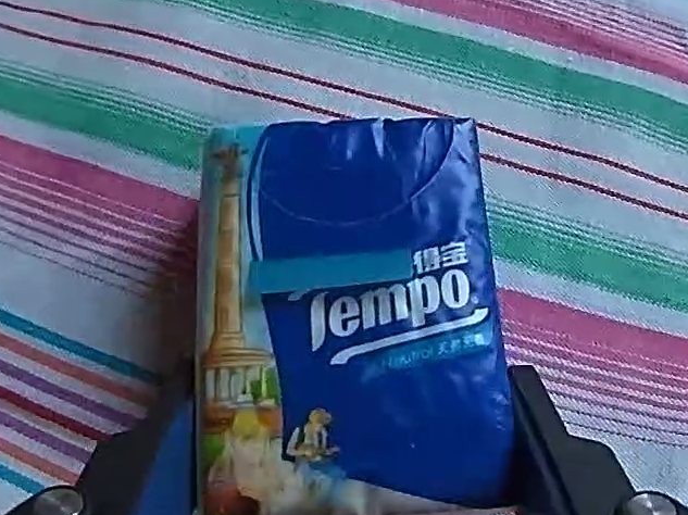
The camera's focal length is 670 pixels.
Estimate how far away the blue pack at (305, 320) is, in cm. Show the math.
True span ~ 4.9 cm
Edges: (199, 324), (498, 314)
Span in the image = sqrt((498 - 199)**2 + (324 - 314)**2) = 299 px
Distance = focal length * true span / span in the image = 670 * 4.9 / 299 = 11.0 cm
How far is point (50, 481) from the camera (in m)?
0.115
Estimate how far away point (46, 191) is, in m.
0.143
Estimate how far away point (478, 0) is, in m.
0.173
